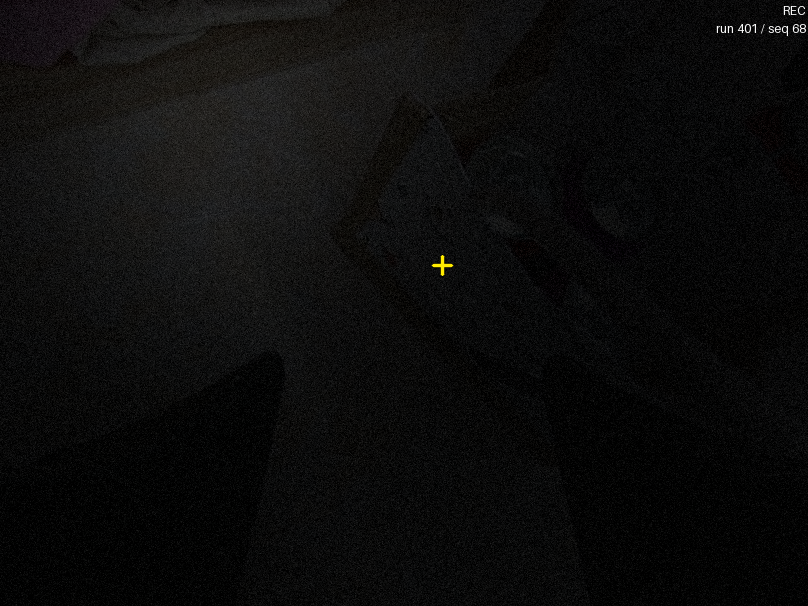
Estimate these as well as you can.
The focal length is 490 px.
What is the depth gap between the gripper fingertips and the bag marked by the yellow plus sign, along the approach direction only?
About 8.8 cm

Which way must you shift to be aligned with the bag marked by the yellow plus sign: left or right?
Right

